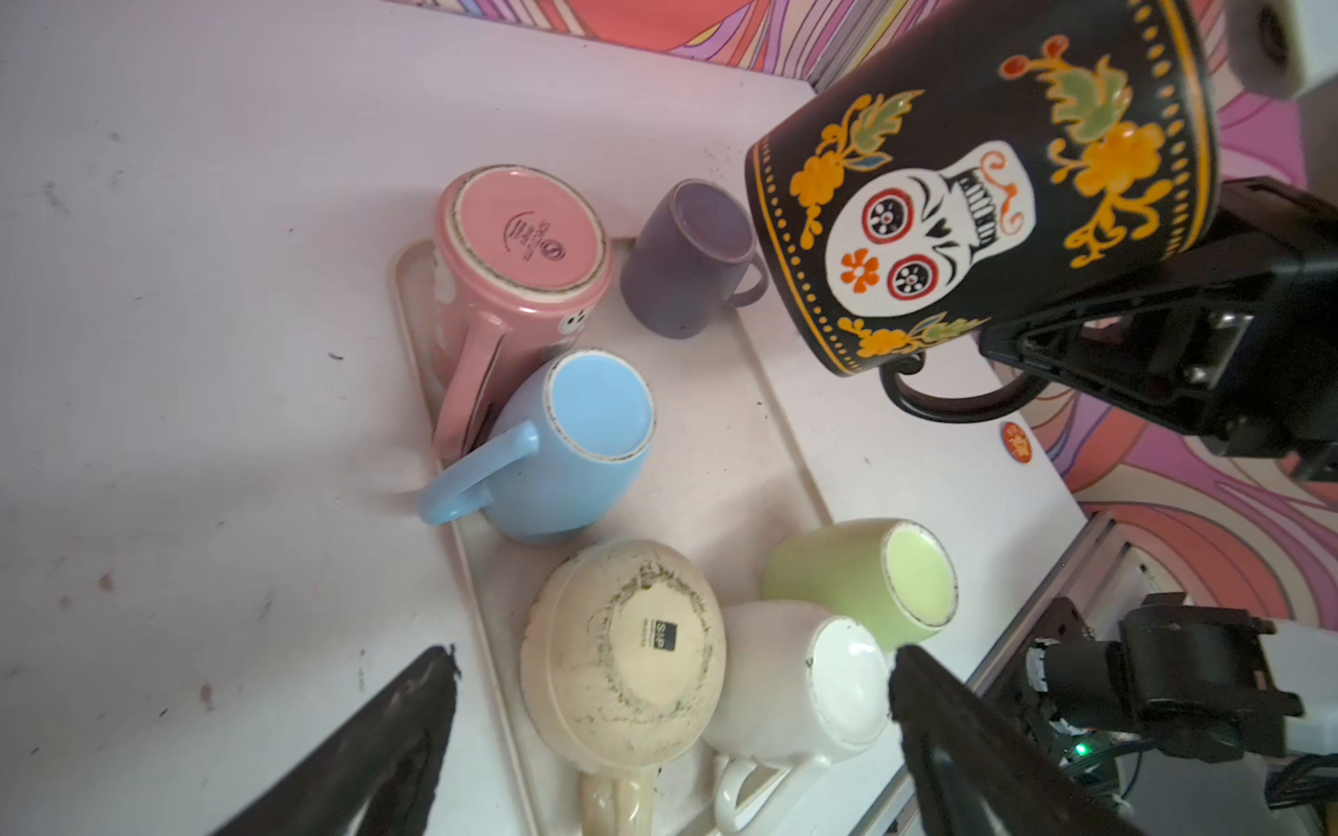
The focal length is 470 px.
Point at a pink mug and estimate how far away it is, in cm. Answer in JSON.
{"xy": [523, 276], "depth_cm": 21.6}
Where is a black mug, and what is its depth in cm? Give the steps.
Pixel: (1001, 166)
Endpoints: (898, 40), (1081, 290)
Apparent size = √((1081 − 898)² + (290 − 40)²) = 310 px
Physical size ≈ 9.3 cm
Distance = focal length × physical size / apparent size = 470 × 9.3 / 310 = 14.1 cm
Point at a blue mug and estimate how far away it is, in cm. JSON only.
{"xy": [559, 460], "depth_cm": 20.8}
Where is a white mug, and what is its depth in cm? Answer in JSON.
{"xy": [801, 712], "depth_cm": 21.1}
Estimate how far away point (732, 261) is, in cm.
33.4
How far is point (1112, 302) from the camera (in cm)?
17.0
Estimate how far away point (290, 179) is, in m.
0.31
